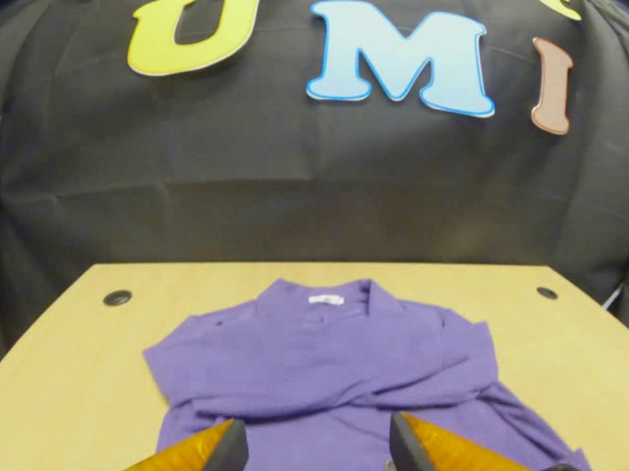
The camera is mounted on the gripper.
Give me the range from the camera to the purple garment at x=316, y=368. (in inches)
12.4 inches
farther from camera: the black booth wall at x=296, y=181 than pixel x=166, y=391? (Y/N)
Y
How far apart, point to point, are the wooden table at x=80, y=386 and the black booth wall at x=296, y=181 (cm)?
56.3 centimetres
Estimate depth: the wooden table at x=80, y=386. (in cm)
28.3 centimetres
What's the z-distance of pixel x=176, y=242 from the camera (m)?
0.684 metres
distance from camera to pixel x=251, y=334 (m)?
0.365 metres
